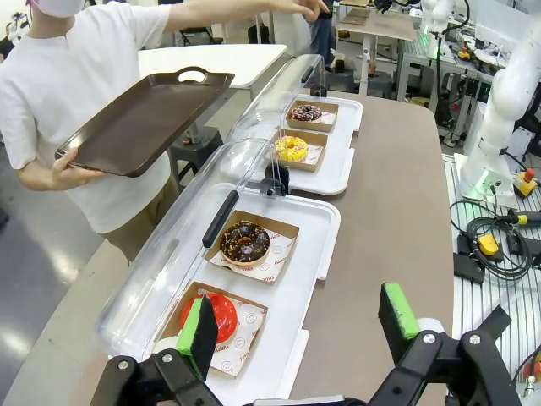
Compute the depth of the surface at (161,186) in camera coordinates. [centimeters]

89.6

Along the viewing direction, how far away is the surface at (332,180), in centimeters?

69.9

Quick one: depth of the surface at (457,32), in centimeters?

223.5

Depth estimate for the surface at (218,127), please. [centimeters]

259.3

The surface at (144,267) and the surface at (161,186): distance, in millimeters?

559

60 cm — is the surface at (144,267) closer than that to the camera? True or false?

true

